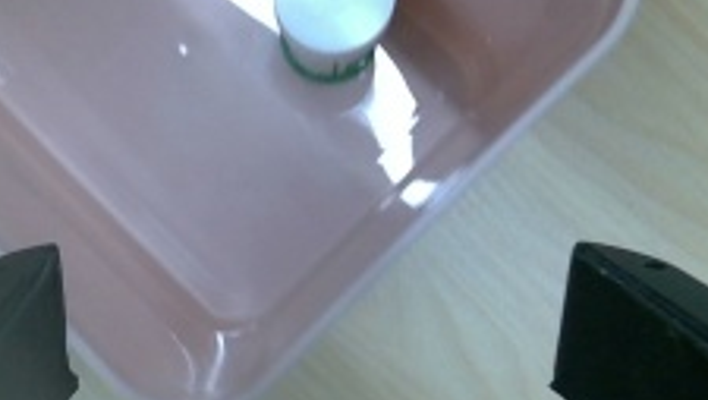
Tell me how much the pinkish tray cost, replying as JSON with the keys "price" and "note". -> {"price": null, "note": "The price can't be told from the photo."}
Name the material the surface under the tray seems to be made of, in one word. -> Wood
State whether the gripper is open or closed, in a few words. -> The gripper is open.
The spot at column 335, row 4 — depth? -> approximately 22.9cm
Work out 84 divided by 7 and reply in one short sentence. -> 84 divided by 7 is 12.
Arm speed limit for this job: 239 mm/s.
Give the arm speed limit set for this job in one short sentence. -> The arm speed limit is 239 mm/s.
